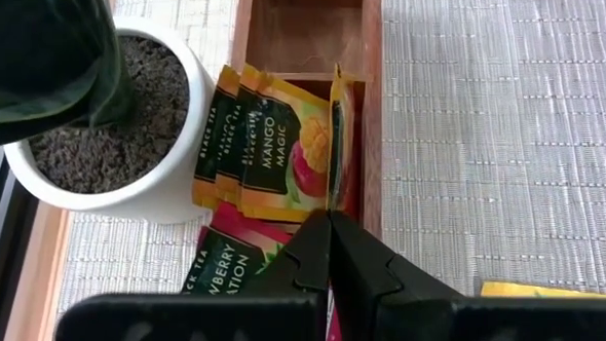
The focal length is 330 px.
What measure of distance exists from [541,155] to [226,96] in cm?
18.5

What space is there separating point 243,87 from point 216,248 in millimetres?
74

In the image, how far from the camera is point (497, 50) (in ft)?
0.706

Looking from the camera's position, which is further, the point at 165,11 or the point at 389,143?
the point at 165,11

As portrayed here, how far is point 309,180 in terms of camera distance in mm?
151

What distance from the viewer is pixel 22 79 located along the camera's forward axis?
85mm

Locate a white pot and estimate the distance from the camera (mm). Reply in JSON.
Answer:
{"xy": [126, 137], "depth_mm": 148}

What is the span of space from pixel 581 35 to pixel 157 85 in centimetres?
25.9

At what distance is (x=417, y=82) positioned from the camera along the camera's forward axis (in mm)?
215

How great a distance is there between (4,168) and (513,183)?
1.049ft

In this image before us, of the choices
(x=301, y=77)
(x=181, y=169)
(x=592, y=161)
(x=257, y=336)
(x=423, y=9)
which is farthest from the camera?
(x=423, y=9)

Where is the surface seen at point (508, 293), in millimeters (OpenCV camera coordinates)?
(111, 66, 178)

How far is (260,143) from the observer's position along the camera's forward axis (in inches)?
5.79

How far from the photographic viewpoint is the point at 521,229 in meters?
0.188

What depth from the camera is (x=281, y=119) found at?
0.153 m

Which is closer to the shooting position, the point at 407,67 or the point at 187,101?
the point at 187,101

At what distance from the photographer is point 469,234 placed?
0.623ft

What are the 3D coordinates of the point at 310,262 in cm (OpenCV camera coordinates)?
(0.2, 1.9, 7.0)
